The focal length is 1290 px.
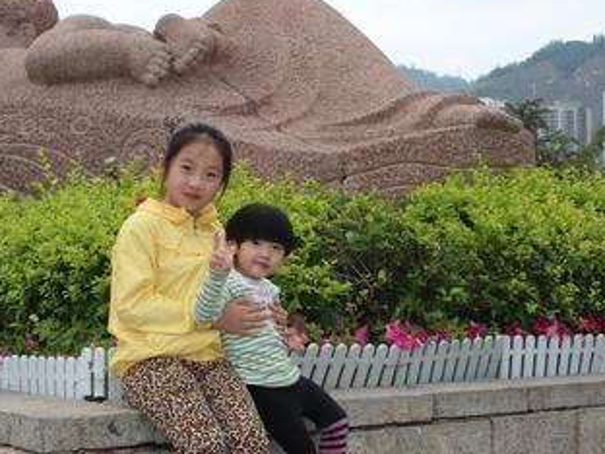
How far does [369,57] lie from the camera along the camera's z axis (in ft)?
24.6

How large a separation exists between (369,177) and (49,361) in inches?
114

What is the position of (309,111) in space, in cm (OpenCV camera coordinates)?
(4, -64, 717)

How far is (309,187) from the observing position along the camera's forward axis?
5.99 meters

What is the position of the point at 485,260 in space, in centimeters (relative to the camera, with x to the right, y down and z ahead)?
(72, 13, 504)

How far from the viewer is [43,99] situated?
7.36 metres

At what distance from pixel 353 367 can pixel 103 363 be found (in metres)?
0.87

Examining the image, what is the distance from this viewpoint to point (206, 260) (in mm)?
3496

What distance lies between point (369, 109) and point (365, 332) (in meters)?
2.83

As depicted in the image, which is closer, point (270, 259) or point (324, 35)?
point (270, 259)

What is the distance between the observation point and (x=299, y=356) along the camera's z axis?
4083 millimetres

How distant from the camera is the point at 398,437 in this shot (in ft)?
13.4

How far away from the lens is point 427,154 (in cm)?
662

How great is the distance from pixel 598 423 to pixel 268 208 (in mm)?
1761

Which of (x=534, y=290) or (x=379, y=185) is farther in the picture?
(x=379, y=185)

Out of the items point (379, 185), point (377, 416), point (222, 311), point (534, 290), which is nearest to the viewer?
point (222, 311)

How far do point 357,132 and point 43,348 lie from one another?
283 cm

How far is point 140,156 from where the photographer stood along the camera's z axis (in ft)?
22.2

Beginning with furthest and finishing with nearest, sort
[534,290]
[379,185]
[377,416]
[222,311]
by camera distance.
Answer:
[379,185]
[534,290]
[377,416]
[222,311]

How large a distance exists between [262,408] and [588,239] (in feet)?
7.55

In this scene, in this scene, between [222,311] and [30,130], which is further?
[30,130]

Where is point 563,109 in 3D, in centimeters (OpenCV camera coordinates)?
(821, -370, 4016)

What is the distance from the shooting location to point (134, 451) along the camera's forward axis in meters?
3.55
